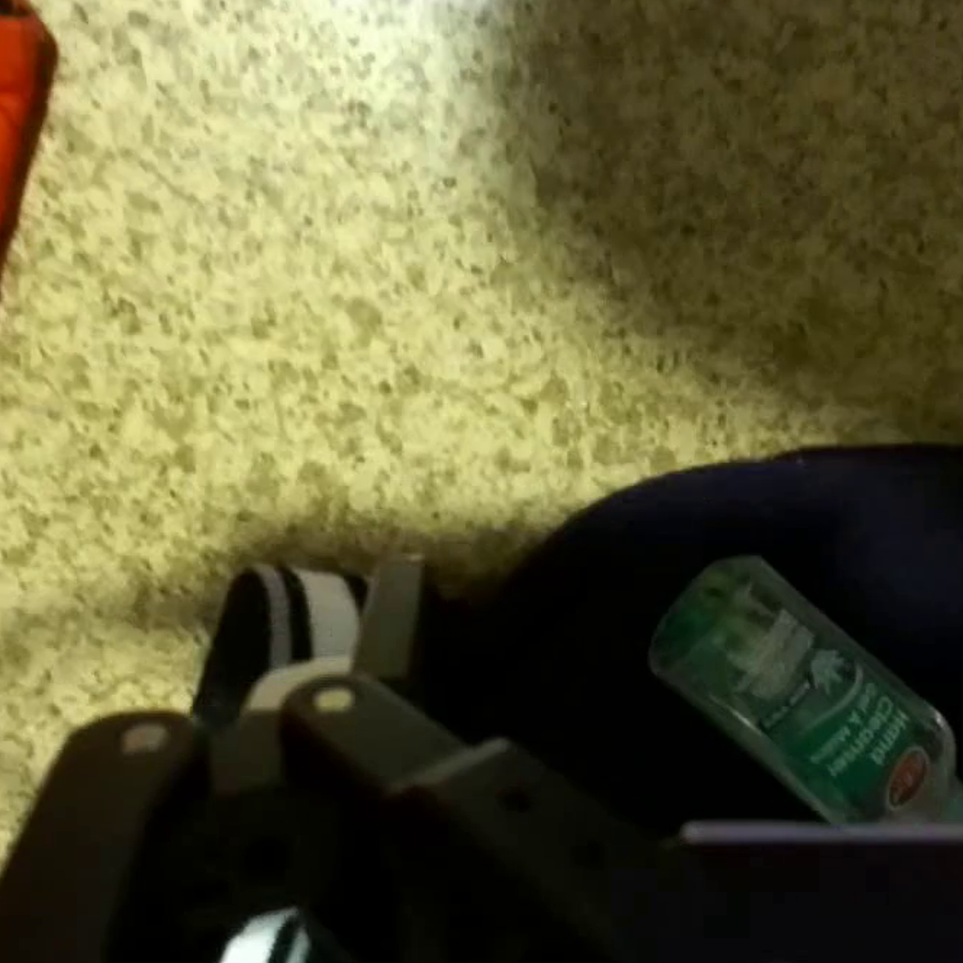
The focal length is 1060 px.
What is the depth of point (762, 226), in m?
0.276
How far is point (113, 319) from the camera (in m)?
0.267
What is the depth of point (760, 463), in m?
0.267
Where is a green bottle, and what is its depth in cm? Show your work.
Pixel: (801, 682)
Edge pixels: (761, 766), (863, 649)
Apparent size = sqrt((863 - 761)**2 + (766 - 649)**2) = 155 px
Real size ~ 3.9 cm
Distance from the camera = focal length * real size / apparent size = 1060 * 3.9 / 155 = 26.7 cm
